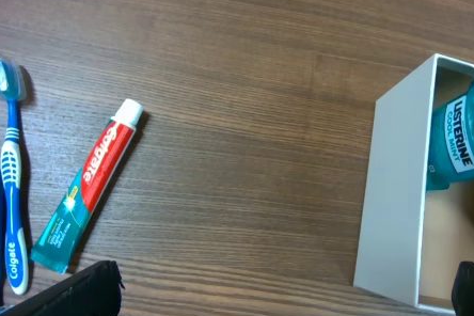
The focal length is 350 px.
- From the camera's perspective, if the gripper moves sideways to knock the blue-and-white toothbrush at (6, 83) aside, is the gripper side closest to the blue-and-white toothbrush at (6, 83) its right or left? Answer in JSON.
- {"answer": "left"}
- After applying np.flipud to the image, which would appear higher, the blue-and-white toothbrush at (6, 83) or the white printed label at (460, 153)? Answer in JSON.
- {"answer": "the white printed label"}
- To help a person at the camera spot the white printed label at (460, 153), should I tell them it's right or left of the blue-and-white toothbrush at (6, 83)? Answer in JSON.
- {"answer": "right"}
